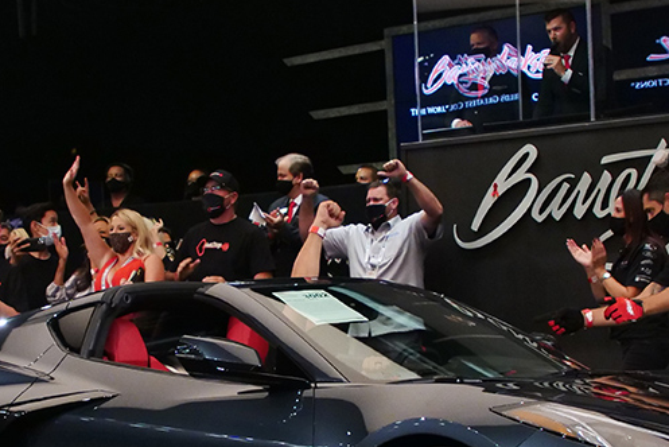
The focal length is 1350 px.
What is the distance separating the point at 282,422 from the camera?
431 cm

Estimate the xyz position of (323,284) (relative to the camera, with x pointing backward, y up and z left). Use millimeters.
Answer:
(-5074, -231, 40)

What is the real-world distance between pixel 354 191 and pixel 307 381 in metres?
5.91

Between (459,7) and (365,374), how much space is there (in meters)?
5.43

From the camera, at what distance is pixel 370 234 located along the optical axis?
8470mm

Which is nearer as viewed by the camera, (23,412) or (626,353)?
(23,412)

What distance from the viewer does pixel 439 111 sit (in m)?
9.37

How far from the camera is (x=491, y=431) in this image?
3842 millimetres

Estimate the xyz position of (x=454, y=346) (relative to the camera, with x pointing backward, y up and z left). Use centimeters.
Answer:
(-472, -43, -42)

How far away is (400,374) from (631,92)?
4.73m

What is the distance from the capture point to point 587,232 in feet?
28.4

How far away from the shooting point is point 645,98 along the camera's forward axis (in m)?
8.55

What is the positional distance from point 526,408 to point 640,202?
357cm

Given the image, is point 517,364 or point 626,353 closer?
point 517,364

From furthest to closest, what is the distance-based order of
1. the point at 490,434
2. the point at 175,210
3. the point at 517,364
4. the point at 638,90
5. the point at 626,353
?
the point at 175,210 > the point at 638,90 > the point at 626,353 > the point at 517,364 > the point at 490,434

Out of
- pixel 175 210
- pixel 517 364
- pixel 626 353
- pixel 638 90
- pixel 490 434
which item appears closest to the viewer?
pixel 490 434

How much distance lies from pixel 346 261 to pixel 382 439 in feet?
16.8

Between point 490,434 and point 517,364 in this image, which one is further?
point 517,364

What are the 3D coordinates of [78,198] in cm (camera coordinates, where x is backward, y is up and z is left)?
(-893, 16, 169)

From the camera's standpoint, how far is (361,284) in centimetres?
514

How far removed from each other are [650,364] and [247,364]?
3.33 metres

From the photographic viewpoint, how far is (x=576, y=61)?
29.2 ft

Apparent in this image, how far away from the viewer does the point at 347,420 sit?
164 inches
